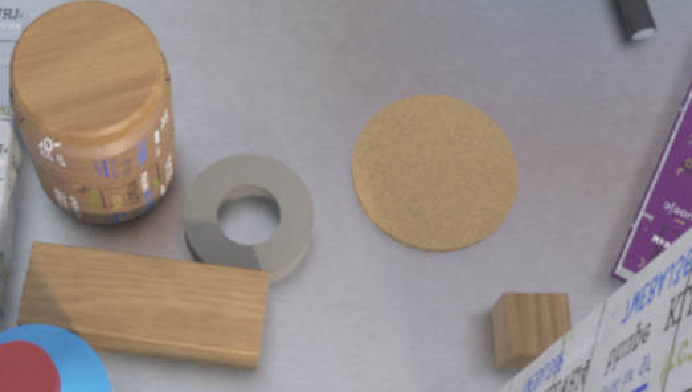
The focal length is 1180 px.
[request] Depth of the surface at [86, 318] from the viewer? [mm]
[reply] 540
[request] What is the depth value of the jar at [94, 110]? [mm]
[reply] 495
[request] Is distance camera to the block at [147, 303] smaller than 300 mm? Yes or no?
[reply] no
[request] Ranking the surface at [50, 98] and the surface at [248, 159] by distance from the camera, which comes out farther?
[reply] surface at [248, 159]
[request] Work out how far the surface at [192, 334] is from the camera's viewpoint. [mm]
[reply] 543
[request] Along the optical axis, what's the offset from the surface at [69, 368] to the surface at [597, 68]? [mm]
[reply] 200
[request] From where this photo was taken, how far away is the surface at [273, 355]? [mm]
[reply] 582
